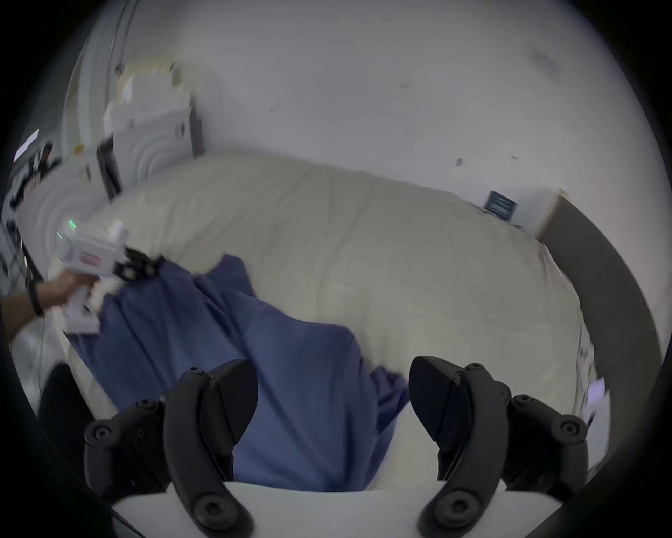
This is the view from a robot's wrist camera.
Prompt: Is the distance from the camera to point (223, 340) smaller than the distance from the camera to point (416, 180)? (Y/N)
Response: Y

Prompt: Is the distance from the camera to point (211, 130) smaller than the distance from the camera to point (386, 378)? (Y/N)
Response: N

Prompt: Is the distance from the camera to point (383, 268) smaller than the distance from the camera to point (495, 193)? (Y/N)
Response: Y

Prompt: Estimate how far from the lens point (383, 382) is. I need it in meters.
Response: approx. 0.227m

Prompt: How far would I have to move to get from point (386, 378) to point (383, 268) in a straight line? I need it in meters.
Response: approx. 0.211m

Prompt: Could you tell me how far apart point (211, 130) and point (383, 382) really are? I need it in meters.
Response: approx. 1.594m

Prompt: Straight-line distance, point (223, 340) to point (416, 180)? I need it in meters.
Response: approx. 1.005m

